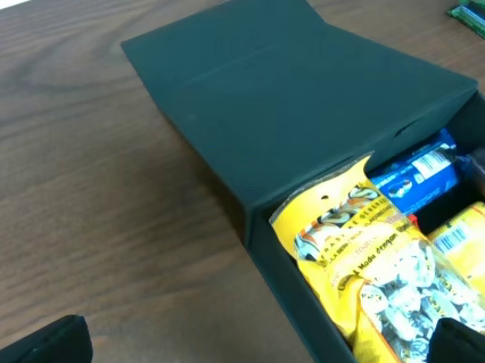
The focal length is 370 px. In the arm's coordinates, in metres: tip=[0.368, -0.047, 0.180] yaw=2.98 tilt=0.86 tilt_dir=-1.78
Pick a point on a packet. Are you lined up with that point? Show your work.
Packet: pixel (386, 285)
Going straight down, the gripper lands at: (239, 353)
Gap right in the picture ≈ 0.087 m
Gap up in the picture ≈ 0.038 m
Picture right, in the arm's axes = (cos(yaw), sin(yaw)) = (cos(2.98), sin(2.98)) = (-0.987, 0.161)
Picture up, in the arm's axes = (-sin(yaw), cos(yaw)) = (-0.161, -0.987)
Move = gap right × picture right + gap up × picture up = 0.087 × (-0.987, 0.161) + 0.038 × (-0.161, -0.987) = (-0.092, -0.023) m
Target = tip + move = (0.368, -0.047) + (-0.092, -0.023) = (0.276, -0.070) m
Length of the move = √((-0.092)² + (-0.023)²) = 0.095 m
Lined up (within 0.02 m)? 0.095 ≥ 0.02, so no
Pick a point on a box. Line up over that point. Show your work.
Box: pixel (288, 96)
Going straight down, the gripper lands at: (239, 353)
Gap right in the picture ≈ 0.033 m
Gap up in the picture ≈ 0.193 m
Picture right, in the arm's axes = (cos(yaw), sin(yaw)) = (cos(2.98), sin(2.98)) = (-0.987, 0.161)
Picture up, in the arm's axes = (-sin(yaw), cos(yaw)) = (-0.161, -0.987)
Move = gap right × picture right + gap up × picture up = 0.033 × (-0.987, 0.161) + 0.193 × (-0.161, -0.987) = (-0.064, -0.185) m
Target = tip + move = (0.368, -0.047) + (-0.064, -0.185) = (0.304, -0.232) m
Length of the move = √((-0.064)² + (-0.185)²) = 0.196 m
Lined up before the move (within 0.02 m)? 0.196 ≥ 0.02, so no
